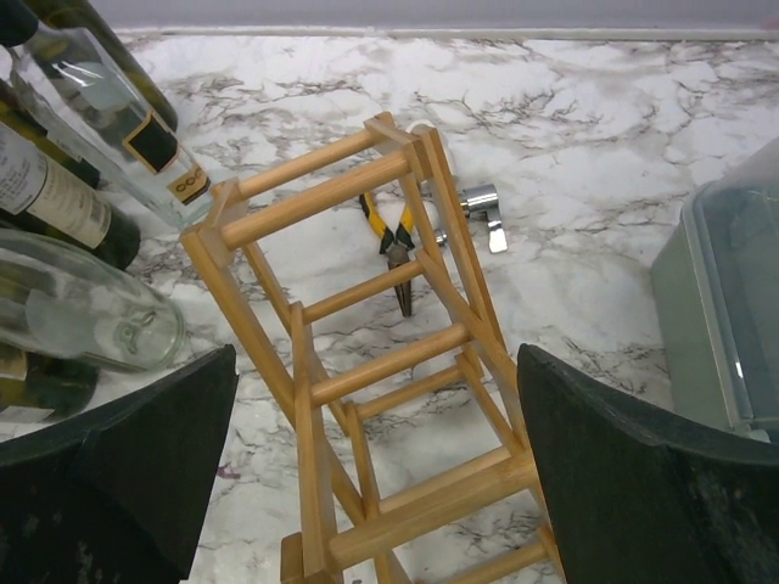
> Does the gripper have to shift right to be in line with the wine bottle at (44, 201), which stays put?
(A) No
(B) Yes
(A) No
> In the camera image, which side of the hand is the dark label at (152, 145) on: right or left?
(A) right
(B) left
(B) left
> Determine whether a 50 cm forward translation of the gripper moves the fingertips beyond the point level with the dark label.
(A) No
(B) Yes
(B) Yes
